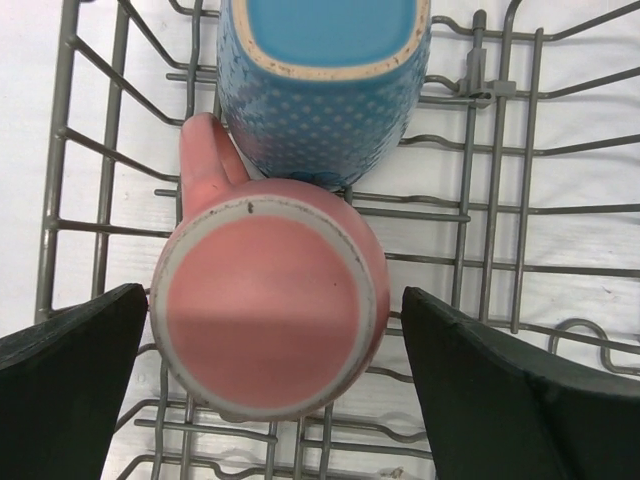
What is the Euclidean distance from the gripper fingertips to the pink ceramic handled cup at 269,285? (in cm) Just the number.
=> 4.4
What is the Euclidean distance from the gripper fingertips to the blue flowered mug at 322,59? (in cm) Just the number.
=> 7.7
